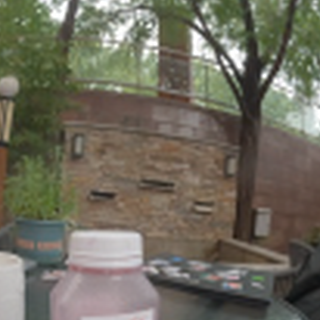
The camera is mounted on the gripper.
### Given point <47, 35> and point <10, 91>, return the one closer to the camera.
point <10, 91>

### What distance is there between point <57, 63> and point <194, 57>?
~2.25 meters

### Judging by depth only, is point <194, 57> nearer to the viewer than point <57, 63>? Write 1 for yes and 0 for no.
0

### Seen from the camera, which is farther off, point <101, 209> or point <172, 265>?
point <101, 209>

